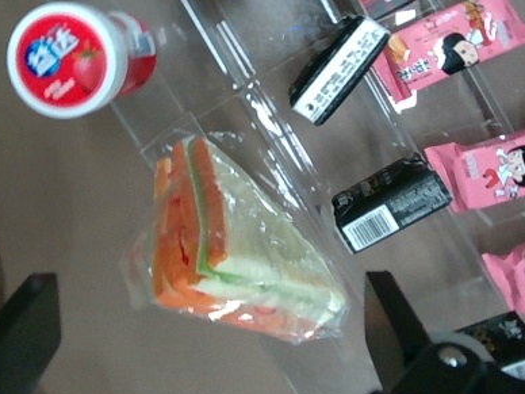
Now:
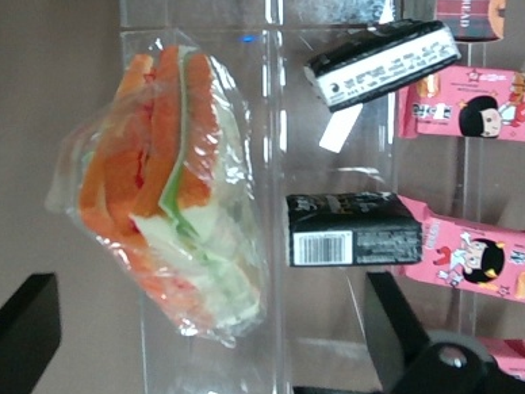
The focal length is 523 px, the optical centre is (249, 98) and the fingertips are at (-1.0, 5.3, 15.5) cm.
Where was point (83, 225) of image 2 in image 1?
[166, 307]
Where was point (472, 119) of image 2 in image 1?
[451, 58]
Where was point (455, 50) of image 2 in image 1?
[384, 30]
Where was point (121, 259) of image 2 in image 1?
[205, 316]
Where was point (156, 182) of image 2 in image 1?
[194, 255]
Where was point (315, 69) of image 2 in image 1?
[290, 100]
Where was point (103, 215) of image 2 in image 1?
[173, 295]
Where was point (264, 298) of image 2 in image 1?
[341, 288]
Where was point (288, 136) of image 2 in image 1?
[309, 151]
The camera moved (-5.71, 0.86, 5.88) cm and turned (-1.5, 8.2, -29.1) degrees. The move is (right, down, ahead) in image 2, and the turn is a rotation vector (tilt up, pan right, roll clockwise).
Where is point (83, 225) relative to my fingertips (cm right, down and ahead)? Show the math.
In image 1: (166, 307)
Lens distortion: small
With the camera's turn undone = (166, 307) rotated by (1.5, -8.2, 29.1) degrees = (-2, 213)
Disparity in x = -2 − 83 = -85 px
Pixels from centre = -2 − 249 = -251 px
Depth = (focal length × move right − pixels from centre × move ahead) ÷ disparity = (523 × (-5.71) − (-251) × 5.88) ÷ (-85) = (-2986.33 − (-1475.88)) ÷ (-85) = -1510.45 ÷ (-85) = 17.8 cm
Right of the camera = (x − centre x) × depth ÷ focal length = (83 − 249) × 17.8 ÷ 523 = -5.6 cm
Down from the camera = (y − centre y) × depth ÷ focal length = (225 − 98) × 17.8 ÷ 523 = 4.3 cm
From the fingertips = (right, down, depth) − fingertips = (-5.6, 4.3, 17.8) − (-1.0, 5.3, 15.5) = (-4.6, -1.0, 2.3) cm
Between the fingers? no
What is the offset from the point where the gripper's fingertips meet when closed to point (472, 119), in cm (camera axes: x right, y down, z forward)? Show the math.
In image 1: (451, 58)
Lens distortion: small
With the camera's turn undone = (451, 58) rotated by (1.5, -8.2, 29.1) degrees = (369, 128)
Disparity in x = 369 − 472 = -103 px
Pixels from centre = 369 − 249 = 120 px
Depth = (focal length × move right − pixels from centre × move ahead) ÷ disparity = (523 × (-5.71) − 120 × 5.88) ÷ (-103) = (-2986.33 − 705.6) ÷ (-103) = -3691.93 ÷ (-103) = 35.8 cm
Right of the camera = (x − centre x) × depth ÷ focal length = (472 − 249) × 35.8 ÷ 523 = 15.3 cm
Down from the camera = (y − centre y) × depth ÷ focal length = (119 − 98) × 35.8 ÷ 523 = 1.4 cm
From the fingertips = (right, down, depth) − fingertips = (15.3, 1.4, 35.8) − (-1.0, 5.3, 15.5) = (16.3, -3.9, 20.3) cm
Between the fingers? no
